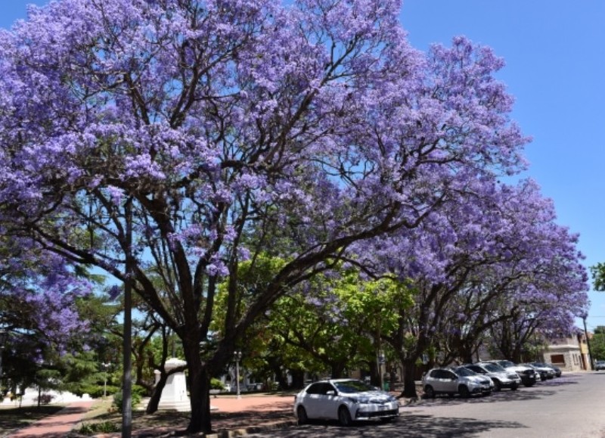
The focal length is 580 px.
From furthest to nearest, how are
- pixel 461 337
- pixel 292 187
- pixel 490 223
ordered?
pixel 461 337, pixel 490 223, pixel 292 187

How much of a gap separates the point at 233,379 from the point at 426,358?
82.1 feet

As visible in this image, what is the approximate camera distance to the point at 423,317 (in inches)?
1111

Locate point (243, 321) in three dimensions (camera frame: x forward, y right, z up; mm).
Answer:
(16219, -1664, -2862)

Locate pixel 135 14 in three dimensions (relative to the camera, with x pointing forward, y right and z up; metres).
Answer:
(12.35, -3.56, 4.36)

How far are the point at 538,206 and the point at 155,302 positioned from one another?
1818 cm

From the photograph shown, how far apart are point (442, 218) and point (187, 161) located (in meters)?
8.50

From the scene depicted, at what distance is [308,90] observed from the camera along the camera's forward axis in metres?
13.9

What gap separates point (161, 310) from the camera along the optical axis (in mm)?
16031

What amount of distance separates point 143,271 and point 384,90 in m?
8.44

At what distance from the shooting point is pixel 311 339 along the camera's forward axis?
1024 inches

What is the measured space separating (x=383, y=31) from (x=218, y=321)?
18126mm

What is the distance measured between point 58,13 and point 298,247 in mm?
9977

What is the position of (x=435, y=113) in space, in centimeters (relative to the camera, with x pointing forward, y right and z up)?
(1542, 354, 282)

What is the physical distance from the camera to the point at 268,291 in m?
16.0

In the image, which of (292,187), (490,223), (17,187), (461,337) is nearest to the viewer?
(17,187)

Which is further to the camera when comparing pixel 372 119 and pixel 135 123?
pixel 372 119

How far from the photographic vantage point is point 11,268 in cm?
1906

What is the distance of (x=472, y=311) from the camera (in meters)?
35.6

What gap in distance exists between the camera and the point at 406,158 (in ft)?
52.4

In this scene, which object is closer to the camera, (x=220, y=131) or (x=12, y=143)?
(x=12, y=143)

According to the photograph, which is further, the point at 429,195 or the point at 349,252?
the point at 349,252

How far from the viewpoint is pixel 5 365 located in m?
30.1
